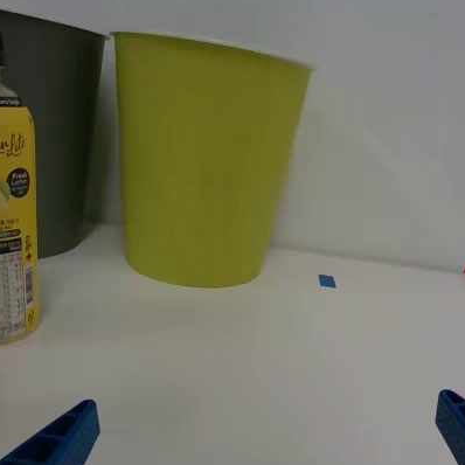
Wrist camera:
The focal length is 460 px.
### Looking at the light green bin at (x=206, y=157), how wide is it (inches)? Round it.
My estimate is 7 inches.

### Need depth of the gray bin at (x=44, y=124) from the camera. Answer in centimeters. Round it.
The camera is 43 centimeters from the gray bin at (x=44, y=124).

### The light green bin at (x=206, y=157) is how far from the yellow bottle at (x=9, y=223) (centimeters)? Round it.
Best guess: 18 centimeters.

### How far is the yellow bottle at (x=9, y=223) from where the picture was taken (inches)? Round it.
The yellow bottle at (x=9, y=223) sits about 12 inches away.

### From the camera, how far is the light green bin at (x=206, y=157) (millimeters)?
415 millimeters, roughly.

